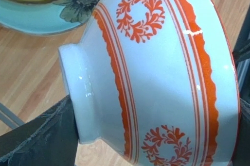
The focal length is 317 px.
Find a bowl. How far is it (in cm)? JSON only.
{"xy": [155, 71], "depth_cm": 11.9}
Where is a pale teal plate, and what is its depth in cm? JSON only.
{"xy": [83, 5], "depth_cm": 45.3}
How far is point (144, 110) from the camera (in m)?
0.12
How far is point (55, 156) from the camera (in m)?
0.11
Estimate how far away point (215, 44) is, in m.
0.12
